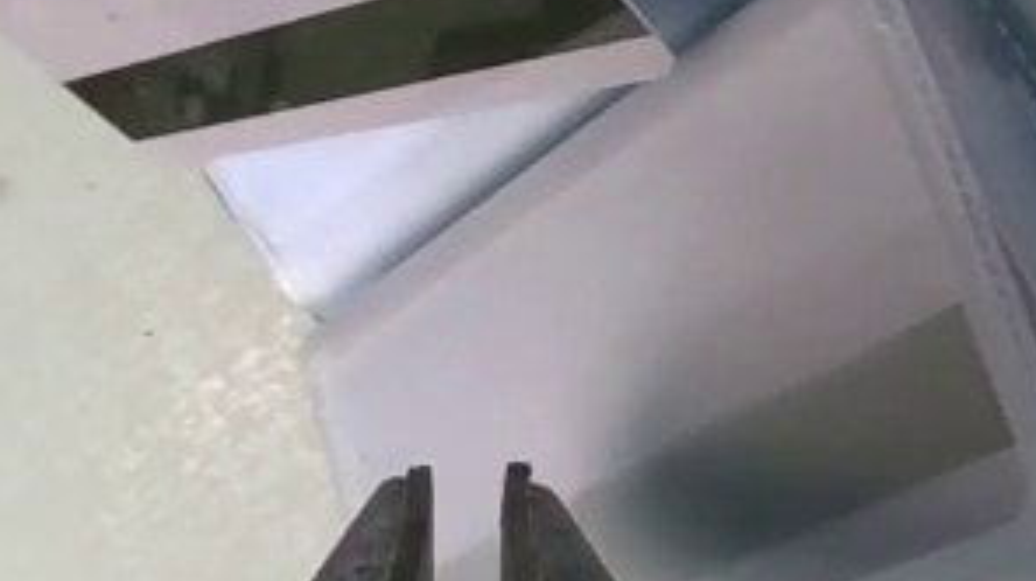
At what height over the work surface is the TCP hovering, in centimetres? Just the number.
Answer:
4
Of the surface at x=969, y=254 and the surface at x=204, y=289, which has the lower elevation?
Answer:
surface at x=204, y=289
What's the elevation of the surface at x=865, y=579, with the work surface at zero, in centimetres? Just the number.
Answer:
3
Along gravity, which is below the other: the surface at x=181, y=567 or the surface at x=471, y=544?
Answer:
surface at x=181, y=567
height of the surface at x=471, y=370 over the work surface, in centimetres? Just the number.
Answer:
2
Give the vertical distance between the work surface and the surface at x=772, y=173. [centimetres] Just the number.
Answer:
2
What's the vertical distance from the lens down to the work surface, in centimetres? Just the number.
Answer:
14
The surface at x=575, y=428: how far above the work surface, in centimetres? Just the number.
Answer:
2
